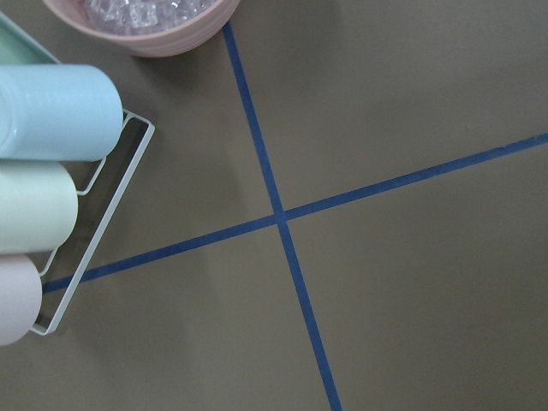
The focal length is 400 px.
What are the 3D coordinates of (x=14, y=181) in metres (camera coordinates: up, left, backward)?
(0.018, 0.184, -0.281)

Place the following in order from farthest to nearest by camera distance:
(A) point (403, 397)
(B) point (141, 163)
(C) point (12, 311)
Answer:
(B) point (141, 163) > (A) point (403, 397) > (C) point (12, 311)

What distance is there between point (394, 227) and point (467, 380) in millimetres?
159

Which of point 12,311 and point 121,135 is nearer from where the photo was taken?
point 12,311

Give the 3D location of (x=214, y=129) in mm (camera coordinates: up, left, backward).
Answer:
(81, 62, -414)

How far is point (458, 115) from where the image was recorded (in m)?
0.407

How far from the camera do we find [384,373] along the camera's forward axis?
38.0cm

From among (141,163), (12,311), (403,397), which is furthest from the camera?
(141,163)

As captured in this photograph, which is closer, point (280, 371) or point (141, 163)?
point (280, 371)

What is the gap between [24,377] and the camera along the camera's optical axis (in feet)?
1.284

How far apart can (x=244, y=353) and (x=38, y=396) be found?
0.207m

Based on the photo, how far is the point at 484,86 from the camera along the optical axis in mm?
409

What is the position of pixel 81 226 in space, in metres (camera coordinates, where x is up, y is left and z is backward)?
(-0.019, 0.196, -0.405)

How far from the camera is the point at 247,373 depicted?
1.262ft

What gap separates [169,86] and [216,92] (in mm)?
50

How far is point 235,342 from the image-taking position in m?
0.388

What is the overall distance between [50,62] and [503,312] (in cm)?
45.8

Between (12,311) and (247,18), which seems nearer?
(12,311)

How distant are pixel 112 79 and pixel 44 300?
23.9 cm

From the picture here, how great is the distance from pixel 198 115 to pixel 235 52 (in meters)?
0.078

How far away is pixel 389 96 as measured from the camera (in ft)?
1.350

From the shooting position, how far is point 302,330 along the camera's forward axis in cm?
38.7

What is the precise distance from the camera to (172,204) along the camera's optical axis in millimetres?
406
